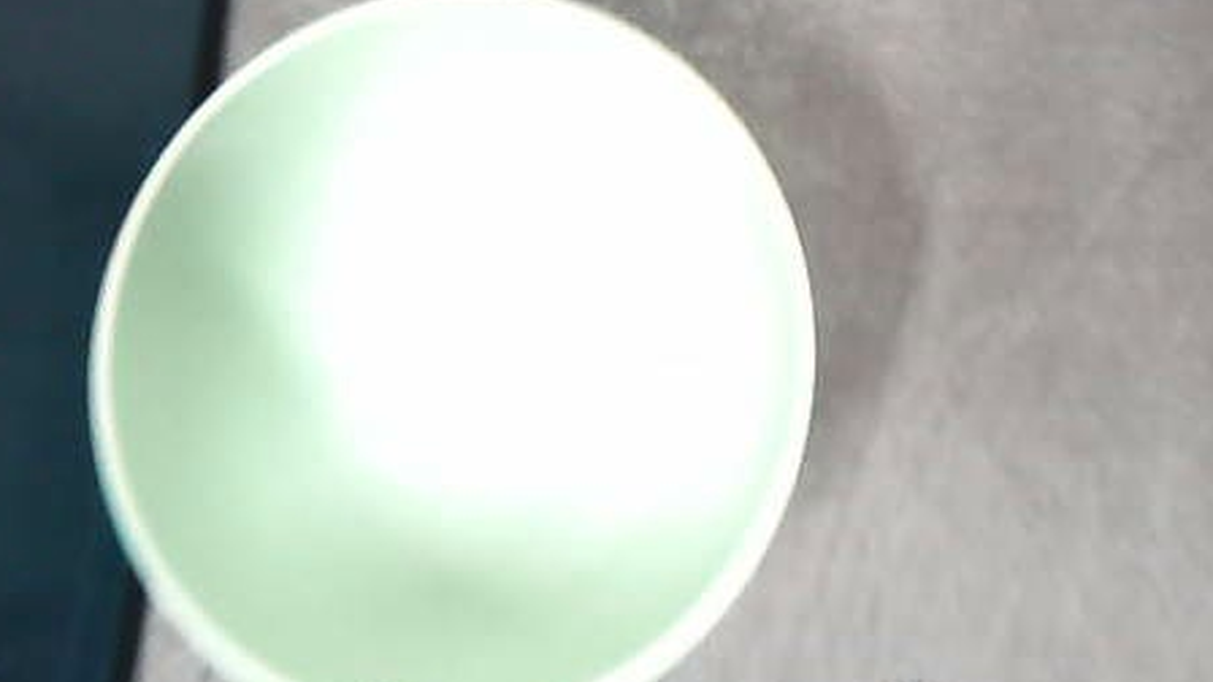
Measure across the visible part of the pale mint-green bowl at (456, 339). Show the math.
True span ≈ 13.8 cm
Edges: (102, 289), (801, 440)
Span in the image = √((801 − 102)² + (440 − 289)²) = 715 px
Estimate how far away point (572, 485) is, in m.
0.274
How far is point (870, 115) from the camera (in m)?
0.267
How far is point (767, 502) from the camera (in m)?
0.210
